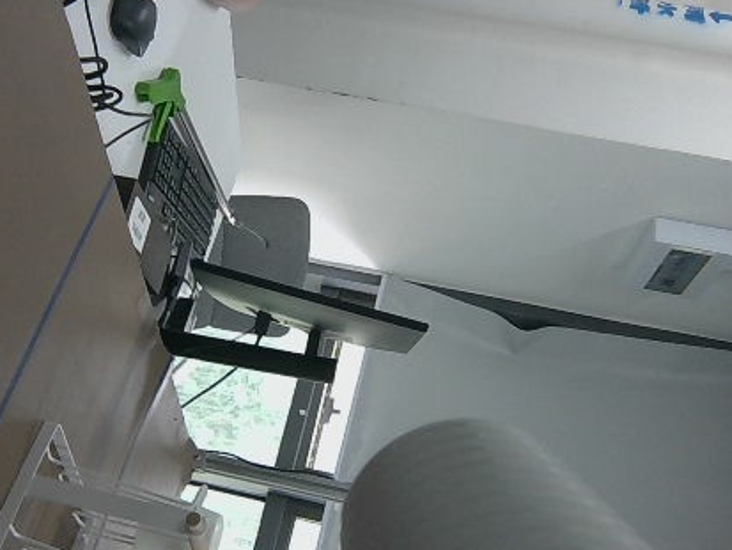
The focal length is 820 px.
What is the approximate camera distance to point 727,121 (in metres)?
2.404

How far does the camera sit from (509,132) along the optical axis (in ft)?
7.852

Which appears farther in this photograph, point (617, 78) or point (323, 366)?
point (617, 78)

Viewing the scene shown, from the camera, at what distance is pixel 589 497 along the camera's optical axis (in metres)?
0.175

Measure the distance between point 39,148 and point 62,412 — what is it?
0.931 feet

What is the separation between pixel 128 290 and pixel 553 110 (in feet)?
5.729

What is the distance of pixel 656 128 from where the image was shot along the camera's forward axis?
2.379 metres

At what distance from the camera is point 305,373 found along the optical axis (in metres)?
1.278

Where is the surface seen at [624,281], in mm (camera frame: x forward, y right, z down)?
(2851, 863, 21)

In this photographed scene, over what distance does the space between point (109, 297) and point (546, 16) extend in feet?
6.397

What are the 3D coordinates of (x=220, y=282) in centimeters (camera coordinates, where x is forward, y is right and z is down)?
(108.3, -19.3, 1.1)

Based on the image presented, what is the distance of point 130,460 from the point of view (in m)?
1.055

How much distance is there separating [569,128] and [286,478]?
140.0 cm

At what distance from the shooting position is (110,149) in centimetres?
105.2

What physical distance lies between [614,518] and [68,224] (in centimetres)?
63.8

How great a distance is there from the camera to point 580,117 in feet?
7.835

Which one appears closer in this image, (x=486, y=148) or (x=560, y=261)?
(x=486, y=148)

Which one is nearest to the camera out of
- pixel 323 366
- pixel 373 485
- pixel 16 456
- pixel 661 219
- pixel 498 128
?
pixel 373 485

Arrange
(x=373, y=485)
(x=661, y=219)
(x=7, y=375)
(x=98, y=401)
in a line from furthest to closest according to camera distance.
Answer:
(x=661, y=219), (x=98, y=401), (x=7, y=375), (x=373, y=485)

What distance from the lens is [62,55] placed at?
643 mm

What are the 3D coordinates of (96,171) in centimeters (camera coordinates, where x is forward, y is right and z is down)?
(75.8, -25.3, -9.8)

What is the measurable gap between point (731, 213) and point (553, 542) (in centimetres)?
259.2

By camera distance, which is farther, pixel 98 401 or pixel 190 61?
pixel 190 61
